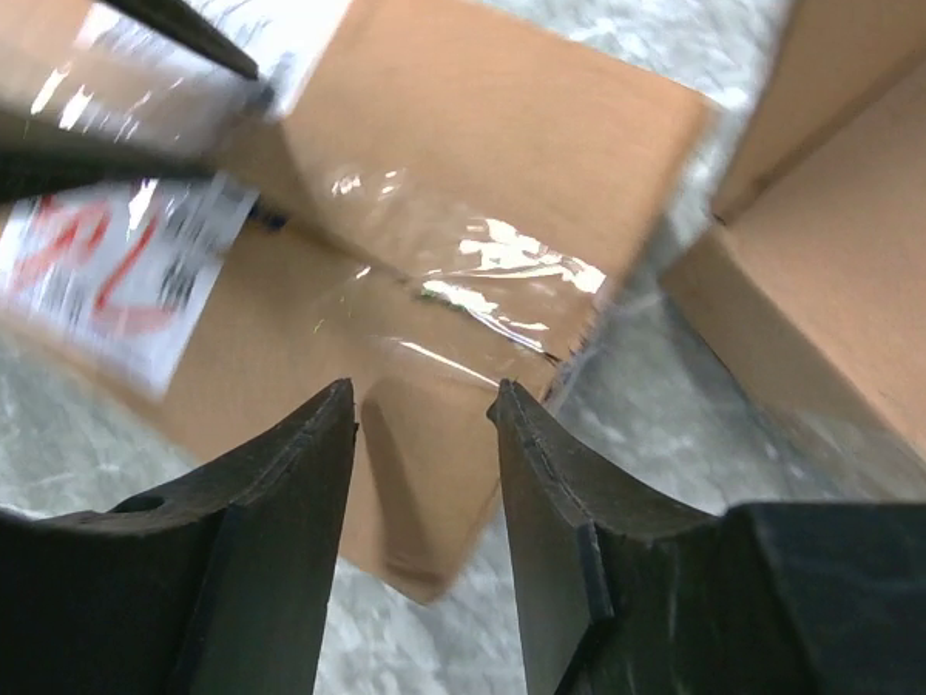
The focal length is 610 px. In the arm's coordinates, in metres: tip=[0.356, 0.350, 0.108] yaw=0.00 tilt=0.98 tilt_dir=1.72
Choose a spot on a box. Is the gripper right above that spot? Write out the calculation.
Box: pixel (801, 286)
Going straight down, the gripper lands at: (425, 396)
Offset right in the image ≈ 0.083 m
Offset up in the image ≈ 0.024 m
Image right, in the arm's axes = (cos(yaw), sin(yaw)) = (cos(0.00), sin(0.00)) = (1.000, 0.000)
Image up, in the arm's axes = (-sin(yaw), cos(yaw)) = (0.000, 1.000)
Move = offset right * image right + offset up * image up = 0.083 * (1.000, 0.000) + 0.024 * (0.000, 1.000) = (0.083, 0.024) m
New position = tip + move = (0.356, 0.350) + (0.083, 0.024) = (0.439, 0.374) m
Length of the move = sqrt(0.083^2 + 0.024^2) = 0.086 m
Lined up (within 0.02 m)? 0.086 >= 0.02, so no
